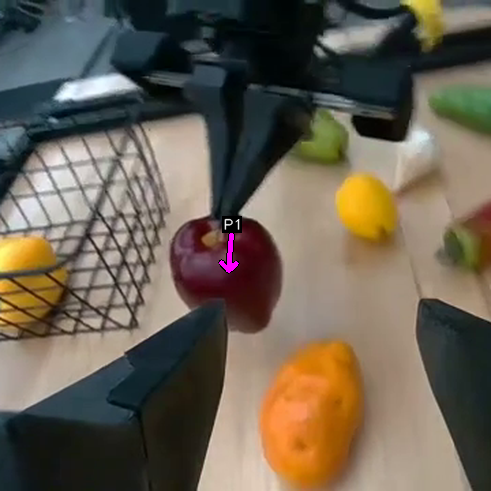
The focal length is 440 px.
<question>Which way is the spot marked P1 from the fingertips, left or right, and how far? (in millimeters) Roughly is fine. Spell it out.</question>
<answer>Left by forty-three millimetres</answer>
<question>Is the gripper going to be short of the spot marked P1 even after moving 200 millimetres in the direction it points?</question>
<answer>No</answer>
